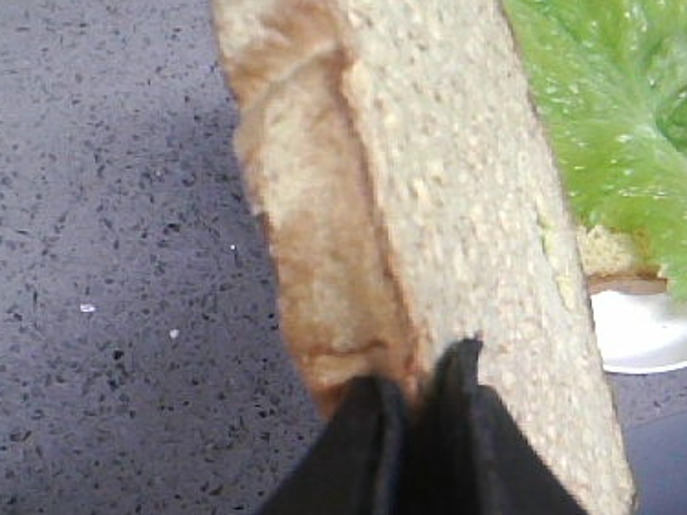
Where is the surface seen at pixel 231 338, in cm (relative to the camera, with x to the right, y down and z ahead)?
(-3.3, 2.4, 27.2)

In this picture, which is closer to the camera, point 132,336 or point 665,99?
point 132,336

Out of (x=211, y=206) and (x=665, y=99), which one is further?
(x=665, y=99)

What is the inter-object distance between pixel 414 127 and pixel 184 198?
0.533 feet

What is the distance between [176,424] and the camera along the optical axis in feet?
0.848

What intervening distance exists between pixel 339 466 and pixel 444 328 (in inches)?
1.38

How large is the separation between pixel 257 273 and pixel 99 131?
63 millimetres

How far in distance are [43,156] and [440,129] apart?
0.169m

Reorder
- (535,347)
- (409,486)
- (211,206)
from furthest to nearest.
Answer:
(211,206) > (535,347) > (409,486)

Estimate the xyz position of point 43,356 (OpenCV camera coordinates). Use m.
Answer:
(-0.080, 0.027, 0.253)

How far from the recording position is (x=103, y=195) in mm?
274

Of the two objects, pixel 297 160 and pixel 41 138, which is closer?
pixel 297 160

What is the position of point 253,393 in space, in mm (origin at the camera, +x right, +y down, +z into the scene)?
(-26, 40, 268)

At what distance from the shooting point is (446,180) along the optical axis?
0.135 meters

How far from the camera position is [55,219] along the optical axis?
10.49 inches

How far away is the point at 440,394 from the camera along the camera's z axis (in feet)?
0.392

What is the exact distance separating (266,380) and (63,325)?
0.058m

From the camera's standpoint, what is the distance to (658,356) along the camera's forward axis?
0.982 ft

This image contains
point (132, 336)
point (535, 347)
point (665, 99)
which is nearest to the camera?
point (535, 347)

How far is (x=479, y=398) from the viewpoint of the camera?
0.112m

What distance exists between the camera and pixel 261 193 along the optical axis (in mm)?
121

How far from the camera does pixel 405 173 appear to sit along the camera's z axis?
0.124 metres
